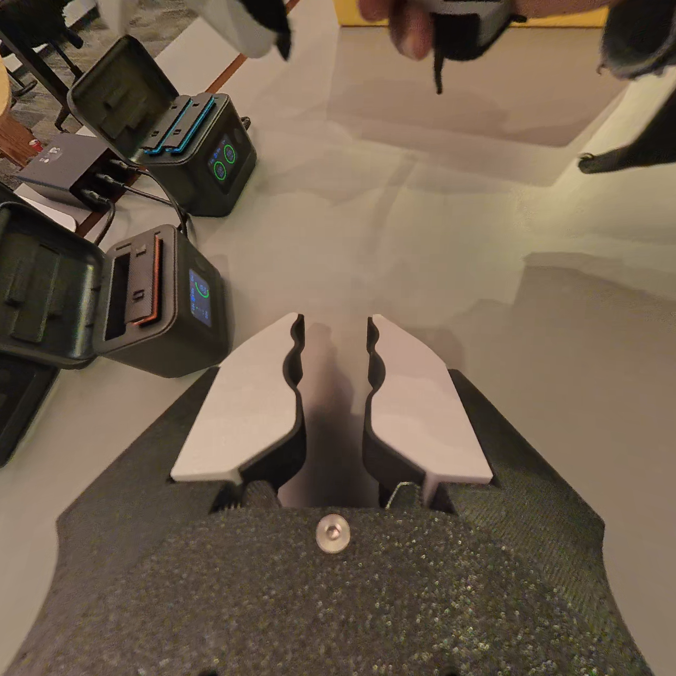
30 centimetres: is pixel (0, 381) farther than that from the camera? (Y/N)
N

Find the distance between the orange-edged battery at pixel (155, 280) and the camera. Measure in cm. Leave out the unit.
14.3

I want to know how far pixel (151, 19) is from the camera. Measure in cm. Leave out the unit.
264.6

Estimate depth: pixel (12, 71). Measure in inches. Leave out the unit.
105.9

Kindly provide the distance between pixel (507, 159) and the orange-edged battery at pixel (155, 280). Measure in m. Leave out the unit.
0.230

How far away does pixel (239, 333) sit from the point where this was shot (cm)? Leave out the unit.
18.4

